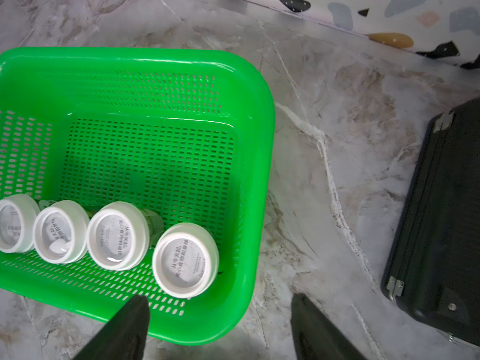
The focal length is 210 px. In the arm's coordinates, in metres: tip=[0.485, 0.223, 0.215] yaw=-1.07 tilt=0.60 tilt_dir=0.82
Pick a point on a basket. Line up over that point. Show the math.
Basket: at (119, 53)
Going straight down, the gripper lands at: (243, 256)
Offset right in the picture ≈ -0.132 m
Offset up in the picture ≈ 0.196 m
Picture right, in the arm's axes = (cos(yaw), sin(yaw)) = (cos(-1.07), sin(-1.07)) = (0.480, -0.877)
Picture up, in the arm's axes = (-sin(yaw), cos(yaw)) = (0.877, 0.480)
Move = offset right × picture right + offset up × picture up = -0.132 × (0.480, -0.877) + 0.196 × (0.877, 0.480) = (0.109, 0.210) m
New position = tip + move = (0.485, 0.223) + (0.109, 0.210) = (0.594, 0.433) m
Distance to move = √(0.109² + 0.210²) = 0.237 m
Lined up before the move (within 0.02 m)? 0.237 ≥ 0.02, so no
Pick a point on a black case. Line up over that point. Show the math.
Black case: at (458, 210)
Going straight down, the gripper lands at: (243, 256)
Offset right in the picture ≈ 0.192 m
Offset up in the picture ≈ 0.040 m
Picture right, in the arm's axes = (cos(yaw), sin(yaw)) = (cos(-1.07), sin(-1.07)) = (0.480, -0.877)
Picture up, in the arm's axes = (-sin(yaw), cos(yaw)) = (0.877, 0.480)
Move = offset right × picture right + offset up × picture up = 0.192 × (0.480, -0.877) + 0.040 × (0.877, 0.480) = (0.127, -0.149) m
New position = tip + move = (0.485, 0.223) + (0.127, -0.149) = (0.612, 0.074) m
Distance to move = √(0.127² + (-0.149)²) = 0.196 m
Lined up before the move (within 0.02 m)? 0.196 ≥ 0.02, so no
